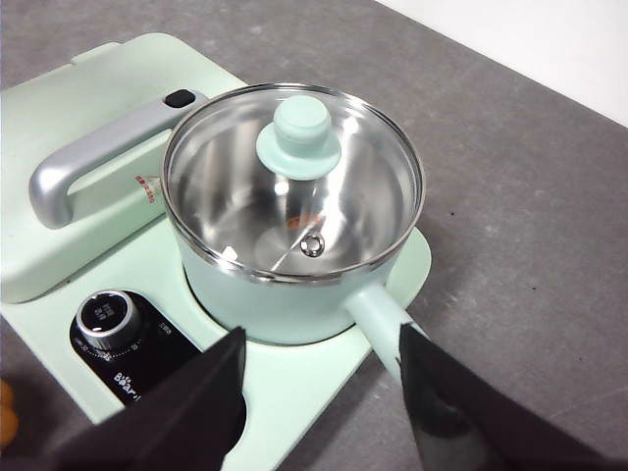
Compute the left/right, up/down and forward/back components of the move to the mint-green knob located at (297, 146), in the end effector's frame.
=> Left by 1.4 cm, then up by 3.0 cm, then forward by 13.7 cm
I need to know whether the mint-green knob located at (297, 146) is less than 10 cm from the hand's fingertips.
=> No
